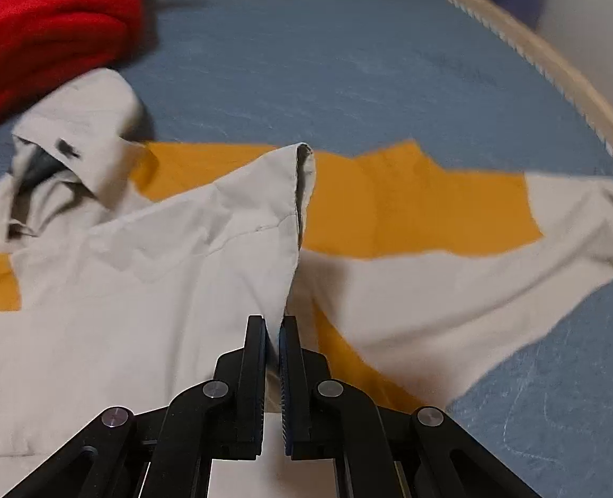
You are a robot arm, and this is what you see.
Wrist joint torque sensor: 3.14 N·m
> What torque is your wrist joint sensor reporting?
3.14 N·m
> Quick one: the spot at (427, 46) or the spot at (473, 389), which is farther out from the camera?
the spot at (427, 46)
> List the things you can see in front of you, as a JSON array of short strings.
["off-white and mustard-yellow garment", "blue surface", "red fabric item", "light-coloured curved edge", "black gripper fingers"]
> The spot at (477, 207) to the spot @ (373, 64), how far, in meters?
around 0.285 m
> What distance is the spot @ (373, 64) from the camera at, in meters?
around 0.429 m
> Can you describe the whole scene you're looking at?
An off-white garment with mustard-yellow parts is spread out on a blue surface, and my black gripper is pinching a raised fold of it. Something red and soft-looking sits in the top left corner. A pale curved edge borders the blue surface at the top right.
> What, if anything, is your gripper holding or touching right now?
My gripper is pinching a fold of off-white fabric between its black fingers.
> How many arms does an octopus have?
An octopus has eight arms.
